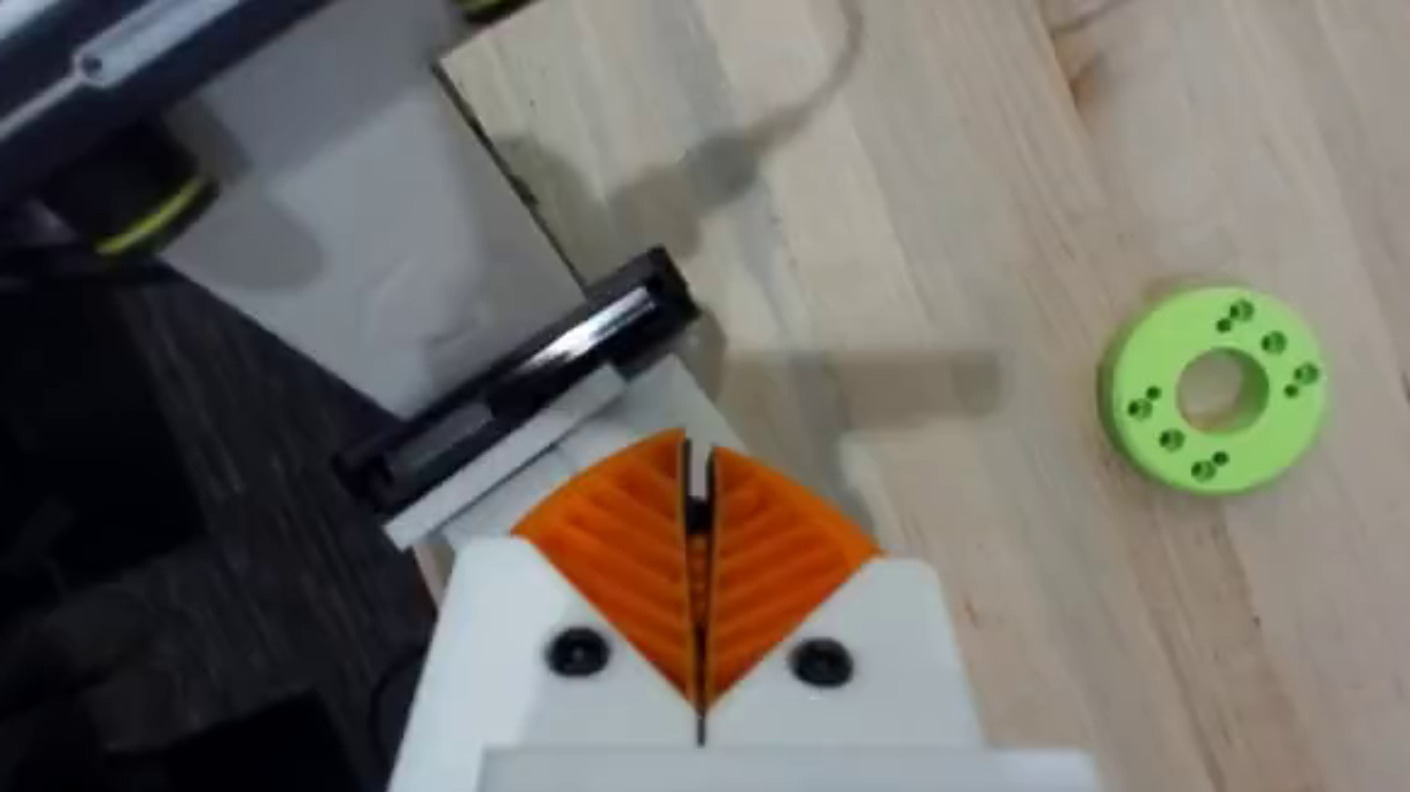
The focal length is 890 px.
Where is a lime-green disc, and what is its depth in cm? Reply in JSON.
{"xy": [1226, 457], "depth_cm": 37.9}
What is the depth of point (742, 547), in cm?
17.1
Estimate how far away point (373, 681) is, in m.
1.379
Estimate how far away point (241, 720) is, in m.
1.400
